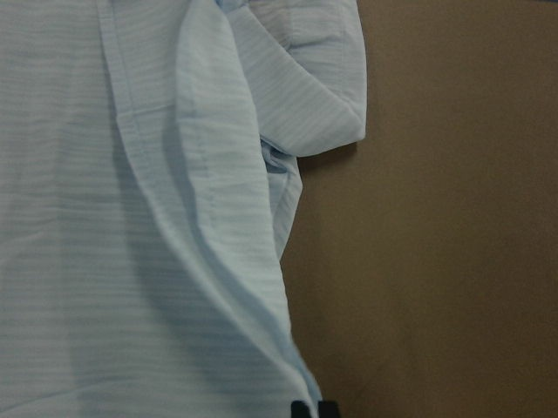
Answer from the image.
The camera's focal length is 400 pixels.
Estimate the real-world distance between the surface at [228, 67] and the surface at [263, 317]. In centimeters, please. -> 12.9 centimeters
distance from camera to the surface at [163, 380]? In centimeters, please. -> 17.0 centimeters
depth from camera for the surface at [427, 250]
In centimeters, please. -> 20.0 centimeters
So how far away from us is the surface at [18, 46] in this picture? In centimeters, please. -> 20.8 centimeters
